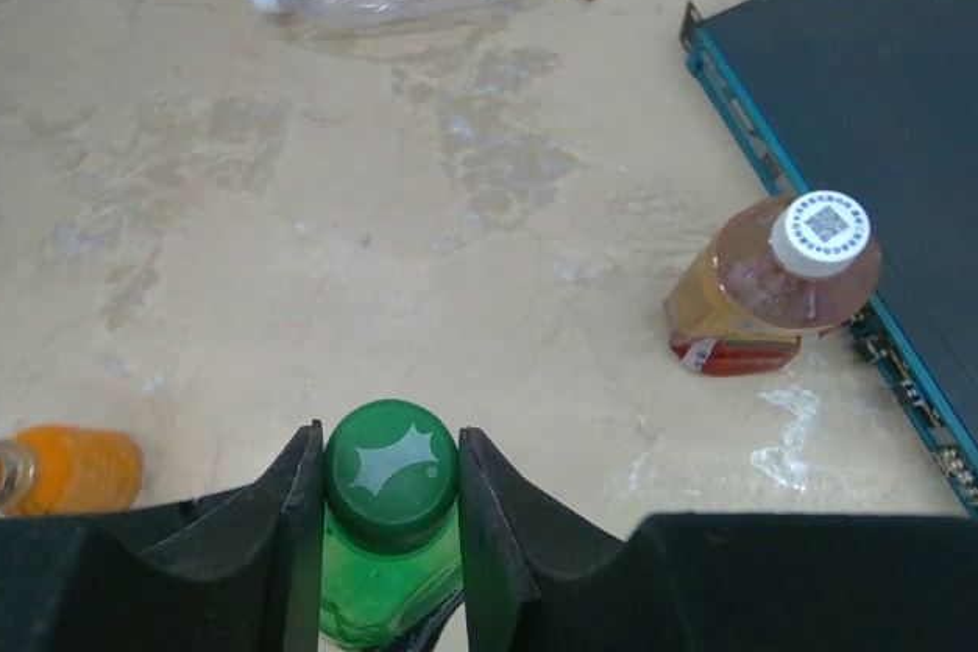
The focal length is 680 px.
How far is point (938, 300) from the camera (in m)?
0.360
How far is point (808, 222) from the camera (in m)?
0.255
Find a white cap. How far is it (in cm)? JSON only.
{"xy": [821, 230], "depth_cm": 25.4}
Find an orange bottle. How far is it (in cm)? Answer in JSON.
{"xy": [58, 471], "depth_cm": 41.1}
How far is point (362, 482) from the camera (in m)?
0.131
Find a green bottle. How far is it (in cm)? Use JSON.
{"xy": [389, 460], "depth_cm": 13.3}
